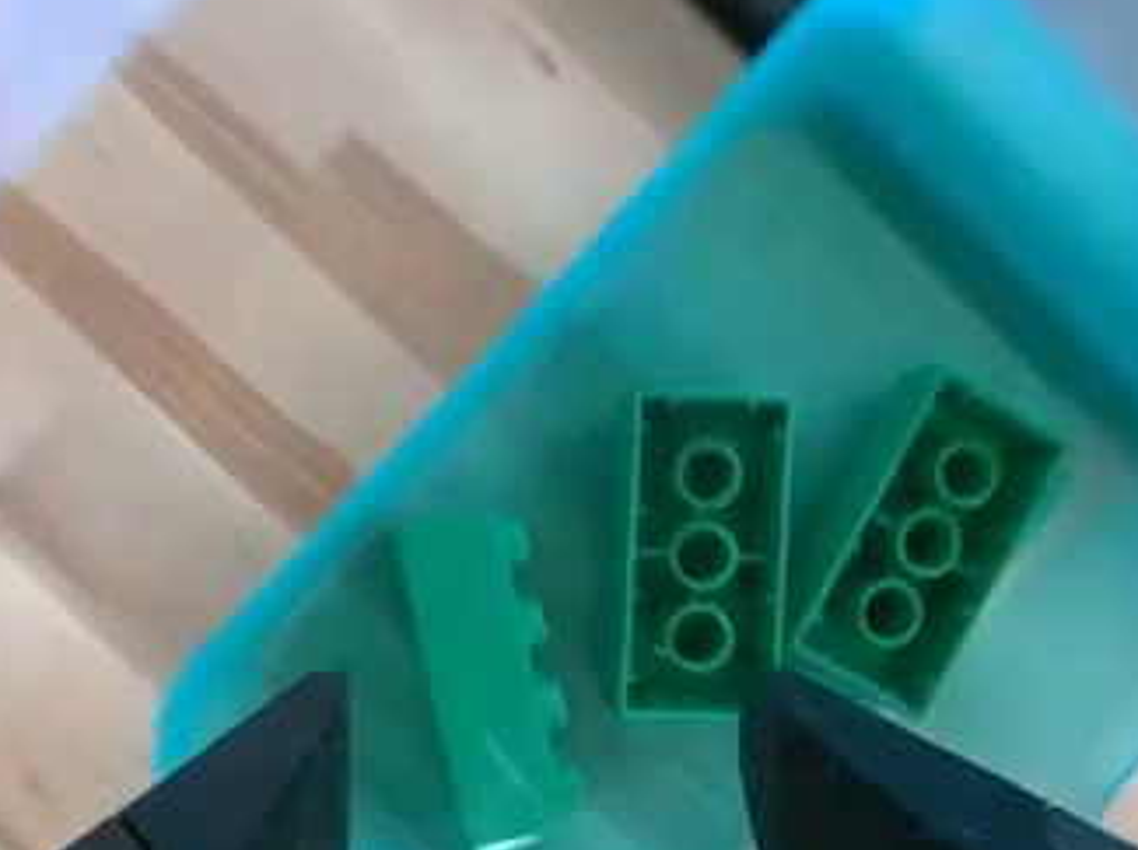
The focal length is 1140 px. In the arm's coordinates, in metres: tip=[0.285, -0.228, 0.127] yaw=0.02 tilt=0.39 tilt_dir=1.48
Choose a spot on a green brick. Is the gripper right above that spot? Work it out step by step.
Green brick: pixel (481, 624)
Where the gripper would land: (486, 635)
Gap right in the picture ≈ -0.001 m
Gap up in the picture ≈ 0.002 m
Picture right, in the arm's axes = (cos(yaw), sin(yaw)) = (cos(0.02), sin(0.02)) = (1.000, 0.020)
Picture up, in the arm's axes = (-sin(yaw), cos(yaw)) = (-0.020, 1.000)
Move = gap right × picture right + gap up × picture up = -0.001 × (1.000, 0.020) + 0.002 × (-0.020, 1.000) = (-0.001, 0.002) m
New position = tip + move = (0.285, -0.228) + (-0.001, 0.002) = (0.284, -0.226) m
Distance to move = √((-0.001)² + 0.002²) = 0.002 m
Lined up (within 0.02 m)? 0.002 < 0.02, so yes
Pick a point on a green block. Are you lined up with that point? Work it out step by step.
Green block: pixel (705, 515)
Where the gripper would land: (486, 635)
Gap right in the picture ≈ 0.044 m
Gap up in the picture ≈ 0.023 m
Picture right, in the arm's axes = (cos(yaw), sin(yaw)) = (cos(0.02), sin(0.02)) = (1.000, 0.020)
Picture up, in the arm's axes = (-sin(yaw), cos(yaw)) = (-0.020, 1.000)
Move = gap right × picture right + gap up × picture up = 0.044 × (1.000, 0.020) + 0.023 × (-0.020, 1.000) = (0.044, 0.024) m
New position = tip + move = (0.285, -0.228) + (0.044, 0.024) = (0.329, -0.204) m
Distance to move = √(0.044² + 0.024²) = 0.050 m
Lined up (within 0.02 m)? 0.050 ≥ 0.02, so no
